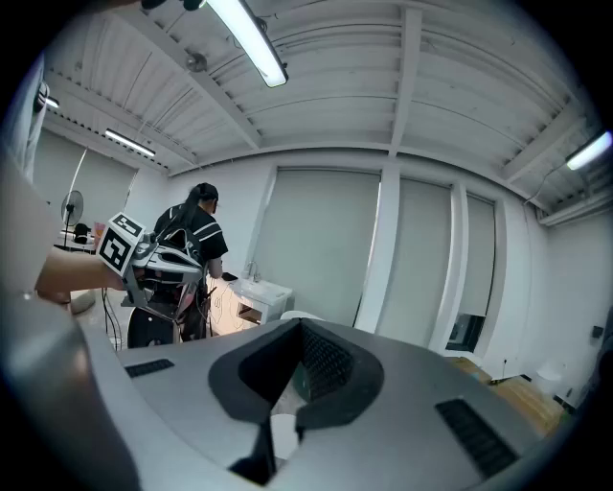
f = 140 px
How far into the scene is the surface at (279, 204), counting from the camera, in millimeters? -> The camera is 2077 millimeters from the surface at (279, 204).
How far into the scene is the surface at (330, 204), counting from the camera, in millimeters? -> The camera is 1853 millimeters from the surface at (330, 204).
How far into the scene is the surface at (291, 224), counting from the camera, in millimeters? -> The camera is 1971 millimeters from the surface at (291, 224).
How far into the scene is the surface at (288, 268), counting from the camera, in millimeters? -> The camera is 1893 millimeters from the surface at (288, 268).
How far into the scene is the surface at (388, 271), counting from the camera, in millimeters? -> The camera is 1391 millimeters from the surface at (388, 271).
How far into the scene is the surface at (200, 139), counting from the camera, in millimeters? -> The camera is 1984 millimeters from the surface at (200, 139).
